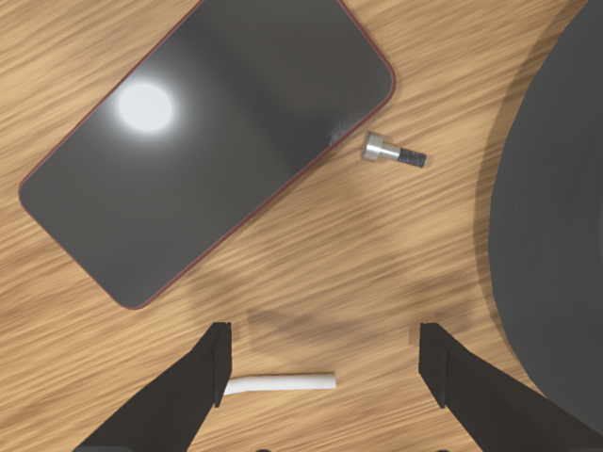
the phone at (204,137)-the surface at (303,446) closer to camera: The phone at (204,137)
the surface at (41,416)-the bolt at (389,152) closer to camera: The bolt at (389,152)
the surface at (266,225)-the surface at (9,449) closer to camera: The surface at (266,225)
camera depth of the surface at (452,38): 14.8 cm
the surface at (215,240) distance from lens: 16.2 cm
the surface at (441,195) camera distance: 16.2 cm
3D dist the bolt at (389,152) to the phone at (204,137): 7.2 cm
